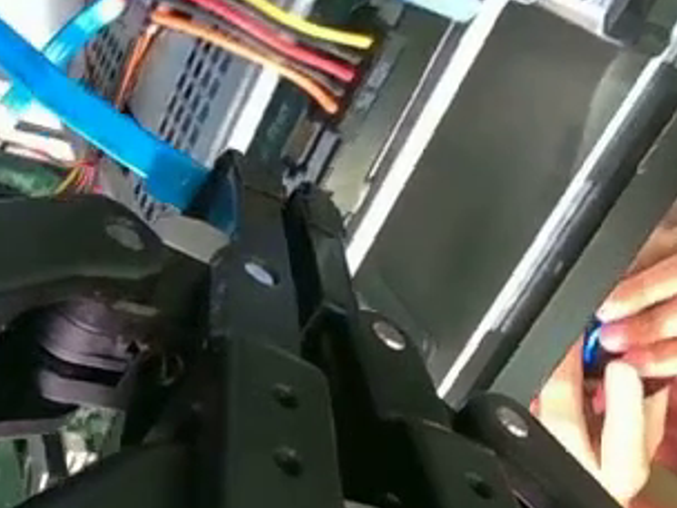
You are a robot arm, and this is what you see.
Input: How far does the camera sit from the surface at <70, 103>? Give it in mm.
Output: It's 152 mm away.
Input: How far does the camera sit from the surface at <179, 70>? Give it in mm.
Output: It's 232 mm away.
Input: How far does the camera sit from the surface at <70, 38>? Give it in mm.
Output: It's 248 mm away.
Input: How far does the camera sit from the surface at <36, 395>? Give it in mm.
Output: It's 104 mm away.
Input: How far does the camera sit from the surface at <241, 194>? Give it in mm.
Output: It's 143 mm away.
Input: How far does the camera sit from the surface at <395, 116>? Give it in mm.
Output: It's 206 mm away.
